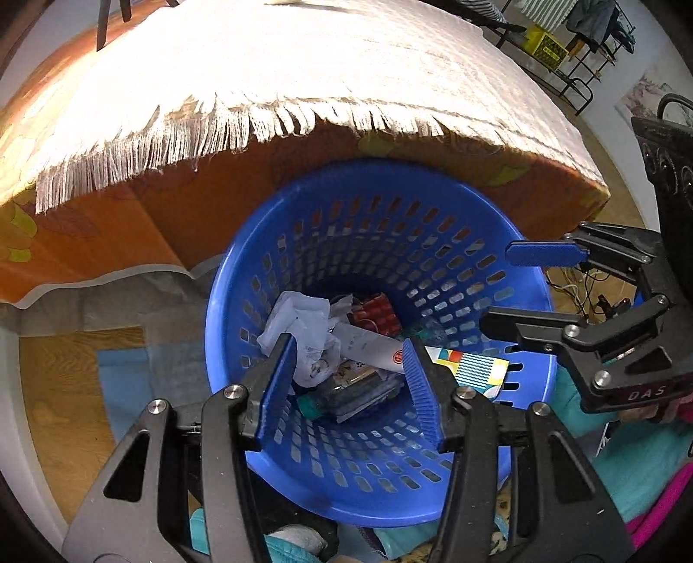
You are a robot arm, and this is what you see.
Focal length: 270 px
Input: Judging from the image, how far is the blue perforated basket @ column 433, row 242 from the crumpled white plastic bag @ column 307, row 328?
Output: 15.4 cm.
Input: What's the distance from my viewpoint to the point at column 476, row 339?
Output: 26.0 cm.
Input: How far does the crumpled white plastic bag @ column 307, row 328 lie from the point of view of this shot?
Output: 26.1 cm.
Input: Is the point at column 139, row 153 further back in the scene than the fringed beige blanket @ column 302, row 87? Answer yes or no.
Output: No.
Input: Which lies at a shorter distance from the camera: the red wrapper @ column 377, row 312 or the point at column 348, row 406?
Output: The point at column 348, row 406.
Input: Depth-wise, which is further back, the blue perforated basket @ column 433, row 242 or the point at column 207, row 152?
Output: The blue perforated basket @ column 433, row 242.
